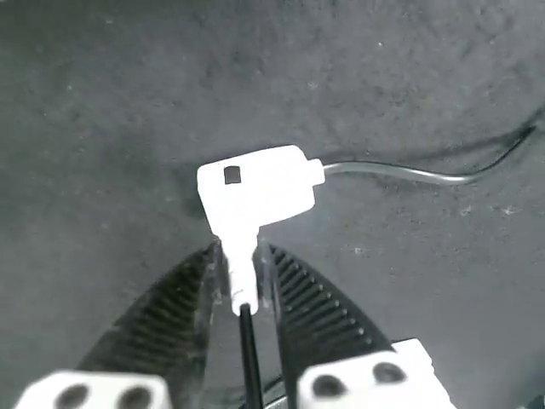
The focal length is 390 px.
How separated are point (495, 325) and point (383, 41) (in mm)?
254

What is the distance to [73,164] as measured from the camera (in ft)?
0.567

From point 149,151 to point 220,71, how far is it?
0.048m

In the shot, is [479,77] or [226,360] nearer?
[479,77]

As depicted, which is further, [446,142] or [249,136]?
[446,142]

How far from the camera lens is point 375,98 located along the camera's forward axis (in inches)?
7.42

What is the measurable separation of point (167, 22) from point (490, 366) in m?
0.372

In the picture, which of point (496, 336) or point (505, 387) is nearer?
point (496, 336)

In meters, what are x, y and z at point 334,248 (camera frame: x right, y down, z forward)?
(0.040, 0.029, 0.231)

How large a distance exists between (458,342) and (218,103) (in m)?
0.271

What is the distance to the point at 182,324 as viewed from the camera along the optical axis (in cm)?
9.3

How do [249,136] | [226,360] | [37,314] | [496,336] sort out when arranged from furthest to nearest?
1. [496,336]
2. [226,360]
3. [37,314]
4. [249,136]

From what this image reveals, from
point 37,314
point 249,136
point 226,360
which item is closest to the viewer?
point 249,136

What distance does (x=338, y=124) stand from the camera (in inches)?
7.52

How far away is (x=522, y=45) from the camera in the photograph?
0.628ft

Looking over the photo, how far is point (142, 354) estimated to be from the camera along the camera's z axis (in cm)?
8.4

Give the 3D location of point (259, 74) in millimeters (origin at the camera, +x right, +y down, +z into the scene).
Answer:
(-4, -55, 171)

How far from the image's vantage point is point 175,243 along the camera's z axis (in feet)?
0.671

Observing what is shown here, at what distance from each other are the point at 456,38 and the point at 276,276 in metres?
0.147

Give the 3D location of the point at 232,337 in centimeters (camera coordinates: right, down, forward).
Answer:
(-2.3, 8.9, 24.8)

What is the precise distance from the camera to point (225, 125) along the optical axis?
0.586 ft

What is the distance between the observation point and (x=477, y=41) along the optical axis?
18.5 cm

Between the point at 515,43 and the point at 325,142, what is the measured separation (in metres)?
0.105
